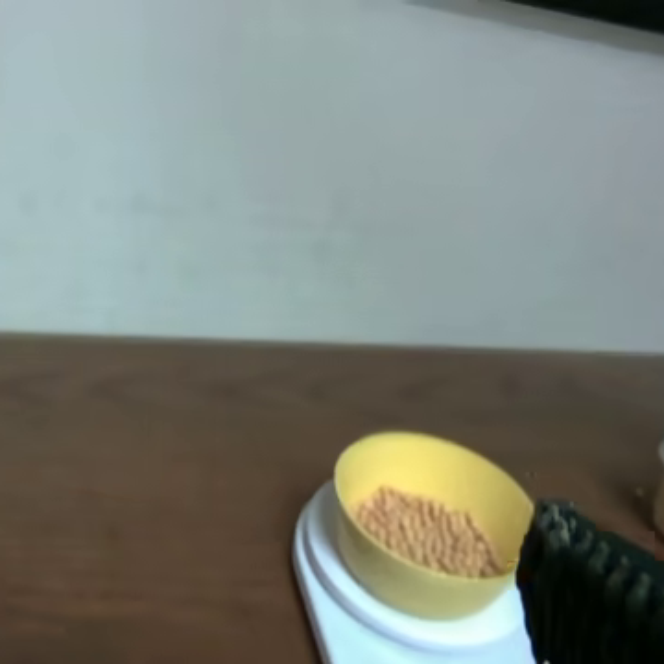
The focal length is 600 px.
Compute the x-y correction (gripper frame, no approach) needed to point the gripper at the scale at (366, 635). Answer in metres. The gripper should go 0.065 metres right and 0.219 metres down.
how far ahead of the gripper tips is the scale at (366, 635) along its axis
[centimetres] Looks like 14.9 centimetres.
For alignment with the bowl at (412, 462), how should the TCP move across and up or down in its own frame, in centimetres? The in-plane displacement from the gripper axis to the bowl at (412, 462) amounts to 11.1 centimetres right and 18.2 centimetres down.
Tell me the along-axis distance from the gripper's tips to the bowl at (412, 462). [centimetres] 25.3 centimetres more.
